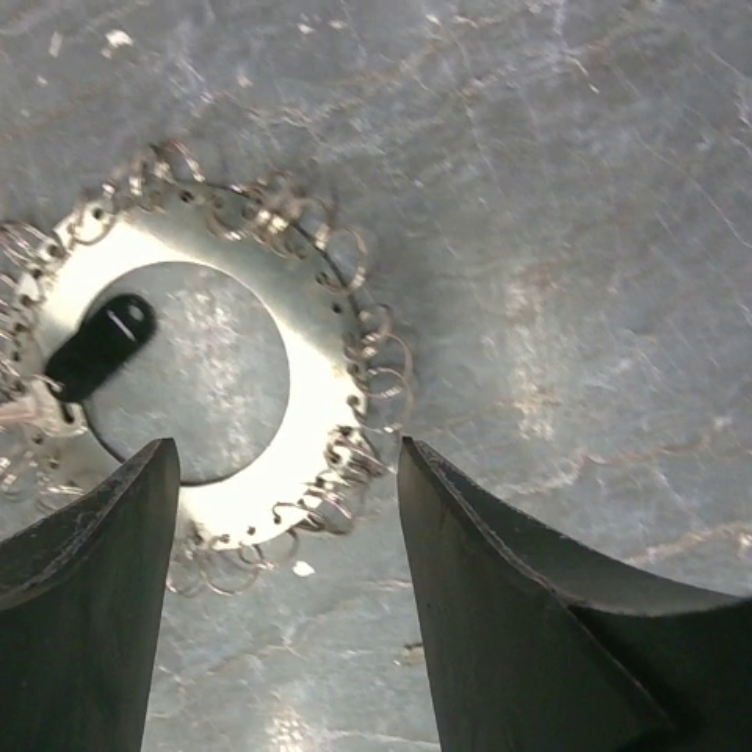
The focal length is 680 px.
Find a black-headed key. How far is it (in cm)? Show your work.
Pixel: (99, 345)
Endpoints: (50, 392), (147, 302)
Size in pixels = √((147 - 50)² + (392 - 302)²) = 132 px
Physical size ≈ 4.9 cm
Distance = focal length × physical size / size in pixels = 680 × 4.9 / 132 = 25.2 cm
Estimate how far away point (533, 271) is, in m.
0.225
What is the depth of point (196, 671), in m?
0.284
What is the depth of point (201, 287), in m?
0.245
